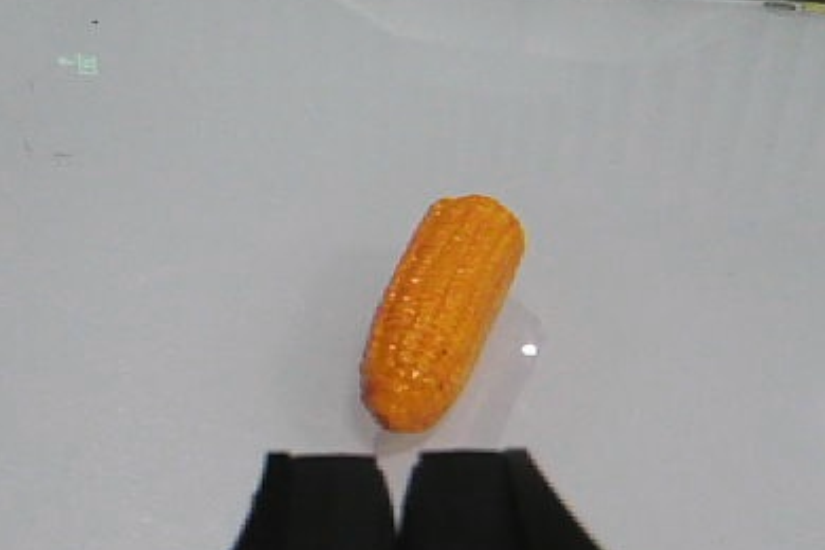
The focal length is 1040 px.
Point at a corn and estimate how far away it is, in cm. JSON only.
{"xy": [443, 299], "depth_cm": 38.8}
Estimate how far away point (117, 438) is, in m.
0.372
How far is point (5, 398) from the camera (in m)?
0.387
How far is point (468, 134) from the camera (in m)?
0.609
